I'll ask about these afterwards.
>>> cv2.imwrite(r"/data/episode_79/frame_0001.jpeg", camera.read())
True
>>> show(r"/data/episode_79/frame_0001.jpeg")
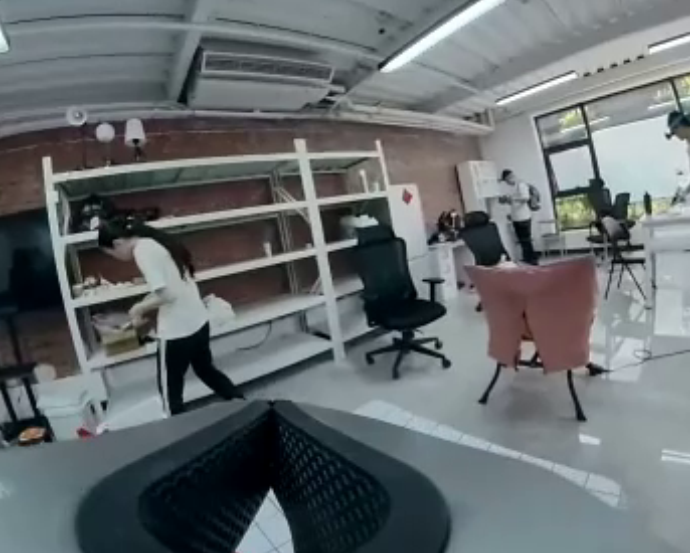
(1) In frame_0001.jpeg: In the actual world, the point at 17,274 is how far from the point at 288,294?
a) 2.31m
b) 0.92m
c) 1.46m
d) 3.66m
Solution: a) 2.31m
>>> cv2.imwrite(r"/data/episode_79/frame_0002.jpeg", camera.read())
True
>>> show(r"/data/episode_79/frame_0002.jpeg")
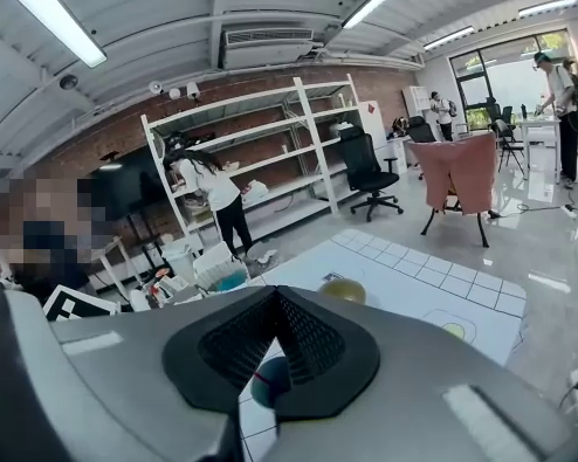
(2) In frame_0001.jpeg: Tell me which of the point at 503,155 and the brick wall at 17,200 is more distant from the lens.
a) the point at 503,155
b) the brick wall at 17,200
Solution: a) the point at 503,155
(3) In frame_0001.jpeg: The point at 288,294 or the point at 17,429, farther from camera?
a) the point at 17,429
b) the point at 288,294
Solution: b) the point at 288,294
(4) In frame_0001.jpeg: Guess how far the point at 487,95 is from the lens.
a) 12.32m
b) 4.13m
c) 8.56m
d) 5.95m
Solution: b) 4.13m
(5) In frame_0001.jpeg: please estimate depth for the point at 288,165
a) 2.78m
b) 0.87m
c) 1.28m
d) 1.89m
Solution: a) 2.78m
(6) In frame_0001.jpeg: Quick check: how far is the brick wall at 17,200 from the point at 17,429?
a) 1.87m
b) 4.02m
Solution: a) 1.87m
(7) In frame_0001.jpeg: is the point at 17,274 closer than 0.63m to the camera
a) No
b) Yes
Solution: a) No
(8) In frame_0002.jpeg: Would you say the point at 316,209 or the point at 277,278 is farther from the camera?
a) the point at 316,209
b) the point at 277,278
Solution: a) the point at 316,209
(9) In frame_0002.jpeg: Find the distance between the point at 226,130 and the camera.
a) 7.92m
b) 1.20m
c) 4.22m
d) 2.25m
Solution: d) 2.25m
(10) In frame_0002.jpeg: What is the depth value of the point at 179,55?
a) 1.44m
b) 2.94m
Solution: a) 1.44m
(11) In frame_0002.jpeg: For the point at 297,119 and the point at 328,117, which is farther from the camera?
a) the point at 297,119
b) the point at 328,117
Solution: b) the point at 328,117
